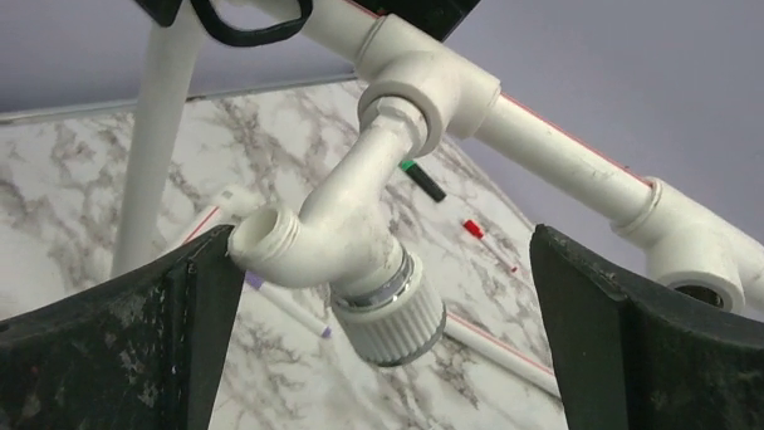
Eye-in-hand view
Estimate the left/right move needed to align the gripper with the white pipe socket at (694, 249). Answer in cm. 13.1 cm to the right
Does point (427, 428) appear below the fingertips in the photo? Yes
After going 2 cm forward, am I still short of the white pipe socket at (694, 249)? Yes
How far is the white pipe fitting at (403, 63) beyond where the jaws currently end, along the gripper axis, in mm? Roughly 90 mm
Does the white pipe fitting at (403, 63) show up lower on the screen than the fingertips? No
